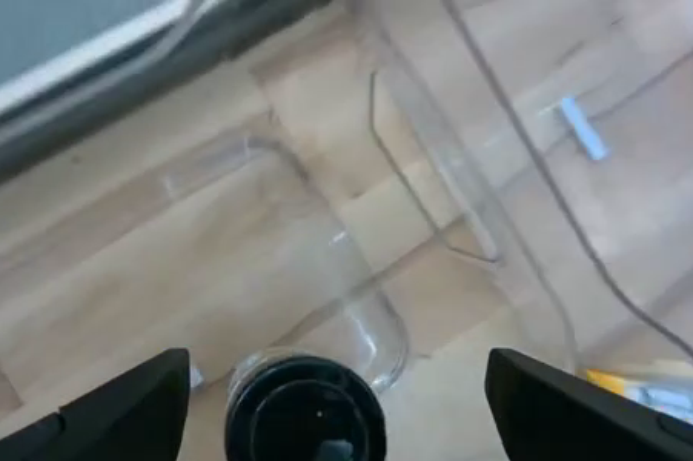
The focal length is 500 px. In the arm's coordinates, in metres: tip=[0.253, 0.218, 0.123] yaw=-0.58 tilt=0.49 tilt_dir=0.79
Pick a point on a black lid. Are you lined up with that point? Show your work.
Black lid: pixel (303, 440)
Spot straight below the gripper: (323, 364)
Gap right in the image ≈ -0.006 m
Gap up in the image ≈ -0.020 m
Image right, in the arm's axes = (cos(yaw), sin(yaw)) = (cos(-0.58), sin(-0.58)) = (0.836, -0.548)
Image up, in the arm's axes = (-sin(yaw), cos(yaw)) = (0.548, 0.836)
Move = gap right · image right + gap up · image up = -0.006 · (0.836, -0.548) + (-0.020) · (0.548, 0.836) = (-0.016, -0.013) m
New position = tip + move = (0.253, 0.218) + (-0.016, -0.013) = (0.237, 0.205) m
Length of the move = √((-0.016)² + (-0.013)²) = 0.021 m
Lined up (within 0.02 m)? 0.021 ≥ 0.02, so no
